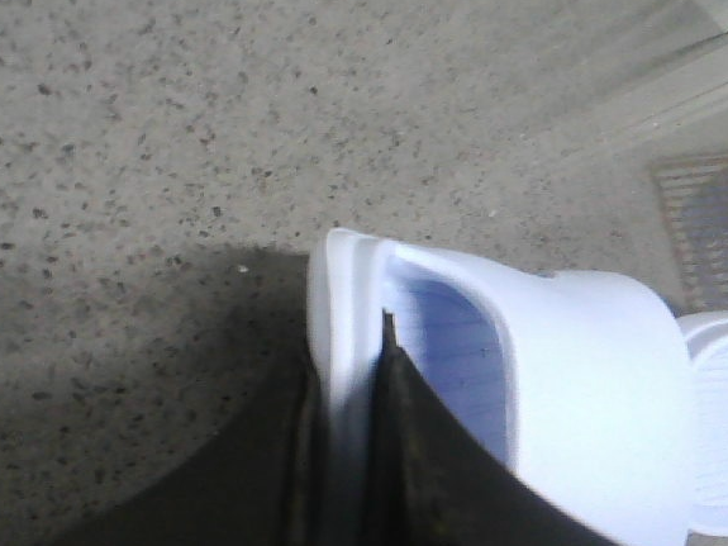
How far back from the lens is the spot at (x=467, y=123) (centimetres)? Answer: ~29.1 centimetres
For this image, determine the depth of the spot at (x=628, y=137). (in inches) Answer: ~17.4 inches
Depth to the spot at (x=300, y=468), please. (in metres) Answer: ~0.086 metres
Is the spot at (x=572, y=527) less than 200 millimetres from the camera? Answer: yes
